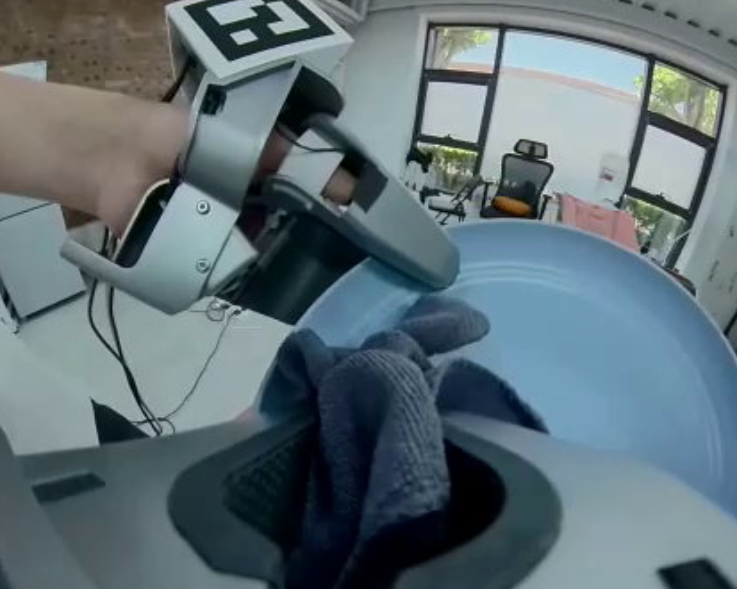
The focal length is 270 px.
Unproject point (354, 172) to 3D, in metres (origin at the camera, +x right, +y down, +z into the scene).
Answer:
(-0.006, -0.054, 0.113)

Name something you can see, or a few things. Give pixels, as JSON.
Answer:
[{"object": "cloth", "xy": [377, 452]}]

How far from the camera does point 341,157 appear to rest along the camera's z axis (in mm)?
106

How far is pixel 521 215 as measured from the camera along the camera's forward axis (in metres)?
2.255

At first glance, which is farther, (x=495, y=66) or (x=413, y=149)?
(x=413, y=149)

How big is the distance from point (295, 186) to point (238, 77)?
0.151ft

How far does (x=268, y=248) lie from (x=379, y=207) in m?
0.060

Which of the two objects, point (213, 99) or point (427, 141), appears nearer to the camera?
point (213, 99)

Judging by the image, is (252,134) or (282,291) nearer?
(252,134)

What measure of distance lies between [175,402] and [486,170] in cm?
352.3

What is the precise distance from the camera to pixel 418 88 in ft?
8.851

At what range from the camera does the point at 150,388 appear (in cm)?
132.1

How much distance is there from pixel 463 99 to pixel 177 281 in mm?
3595

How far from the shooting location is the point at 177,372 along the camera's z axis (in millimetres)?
1395

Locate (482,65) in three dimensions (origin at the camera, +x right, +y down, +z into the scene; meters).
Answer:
(1.299, -2.574, 2.303)

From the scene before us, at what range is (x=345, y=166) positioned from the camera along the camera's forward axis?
11.2 cm

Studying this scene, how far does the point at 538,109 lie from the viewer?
2223 mm

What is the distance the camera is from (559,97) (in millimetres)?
2043
